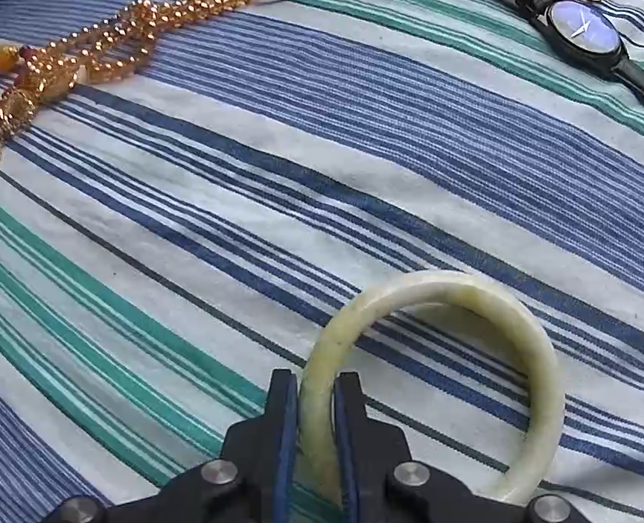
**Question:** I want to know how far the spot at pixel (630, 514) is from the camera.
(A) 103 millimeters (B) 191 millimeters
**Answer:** (A)

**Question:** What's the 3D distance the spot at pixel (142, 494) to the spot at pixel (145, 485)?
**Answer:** 3 millimeters.

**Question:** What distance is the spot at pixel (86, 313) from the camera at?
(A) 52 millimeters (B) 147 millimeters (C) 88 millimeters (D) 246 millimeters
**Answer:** (B)

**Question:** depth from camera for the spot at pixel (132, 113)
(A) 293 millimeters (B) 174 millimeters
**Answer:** (B)

